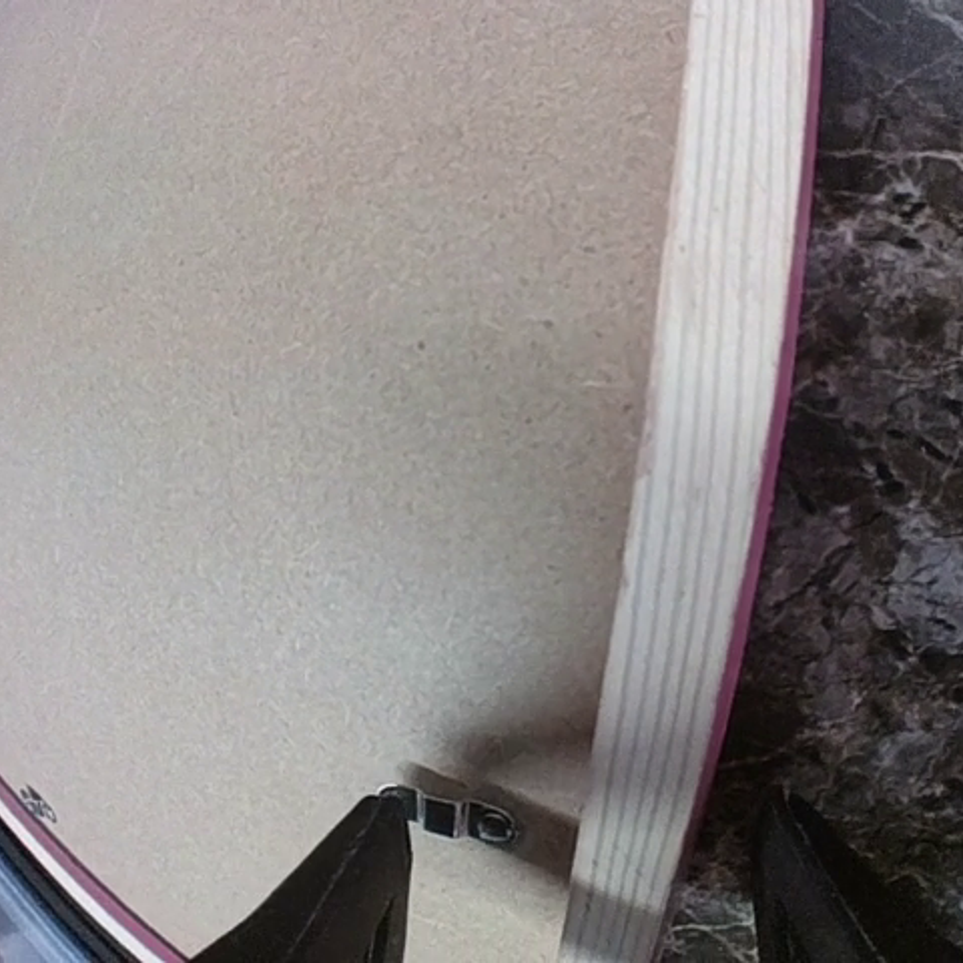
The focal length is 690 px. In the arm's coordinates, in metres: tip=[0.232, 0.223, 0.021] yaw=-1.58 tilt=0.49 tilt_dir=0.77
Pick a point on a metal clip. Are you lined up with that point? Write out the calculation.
Metal clip: at (444, 817)
Going straight down, the gripper lands at: (582, 831)
Gap right in the picture ≈ -0.027 m
Gap up in the picture ≈ -0.007 m (measured parallel to the ground, though from here the point appears above the landing spot)
Picture right, in the arm's axes = (cos(yaw), sin(yaw)) = (cos(-1.58), sin(-1.58)) = (-0.009, -1.000)
Picture up, in the arm's axes = (-sin(yaw), cos(yaw)) = (1.000, -0.009)
Move = gap right × picture right + gap up × picture up = -0.027 × (-0.009, -1.000) + (-0.007) × (1.000, -0.009) = (-0.007, 0.027) m
Goal = tip + move = (0.232, 0.223) + (-0.007, 0.027) = (0.225, 0.250) m
Distance to move = √((-0.007)² + 0.027²) = 0.028 m
Lined up (within 0.02 m)? 0.028 ≥ 0.02, so no
